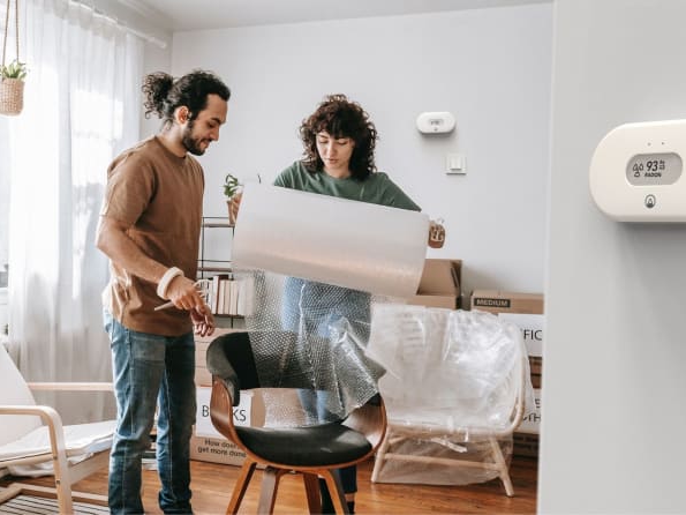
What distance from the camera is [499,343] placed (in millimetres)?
2849

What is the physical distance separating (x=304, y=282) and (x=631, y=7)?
47.6 inches

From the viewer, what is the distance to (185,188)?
200 cm

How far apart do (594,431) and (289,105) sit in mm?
3443

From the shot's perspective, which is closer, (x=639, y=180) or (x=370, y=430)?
(x=639, y=180)

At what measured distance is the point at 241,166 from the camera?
3.83 metres

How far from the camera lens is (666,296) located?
1.57 feet

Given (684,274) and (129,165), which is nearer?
(684,274)

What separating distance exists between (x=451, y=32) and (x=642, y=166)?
3229 millimetres

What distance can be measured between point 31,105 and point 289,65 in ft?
4.87

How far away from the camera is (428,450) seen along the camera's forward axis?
289 cm

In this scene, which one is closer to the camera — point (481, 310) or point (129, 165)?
point (129, 165)

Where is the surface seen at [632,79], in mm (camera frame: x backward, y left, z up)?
(-485, -222, 137)

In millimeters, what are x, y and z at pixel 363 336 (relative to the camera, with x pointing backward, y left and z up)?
(-1748, -57, -218)

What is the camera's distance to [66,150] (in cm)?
302

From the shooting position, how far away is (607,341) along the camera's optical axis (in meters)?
0.49

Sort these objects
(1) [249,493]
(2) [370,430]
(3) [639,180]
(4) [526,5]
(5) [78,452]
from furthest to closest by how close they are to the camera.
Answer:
(4) [526,5] → (1) [249,493] → (5) [78,452] → (2) [370,430] → (3) [639,180]

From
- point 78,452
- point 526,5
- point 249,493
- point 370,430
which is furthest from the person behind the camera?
point 526,5

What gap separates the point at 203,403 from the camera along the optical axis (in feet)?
9.84

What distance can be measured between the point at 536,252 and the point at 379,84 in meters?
1.28

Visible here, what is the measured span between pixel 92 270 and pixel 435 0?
2262mm

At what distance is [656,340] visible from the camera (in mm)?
482

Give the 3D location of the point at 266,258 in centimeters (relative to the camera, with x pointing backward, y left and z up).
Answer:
(-141, 17, 0)
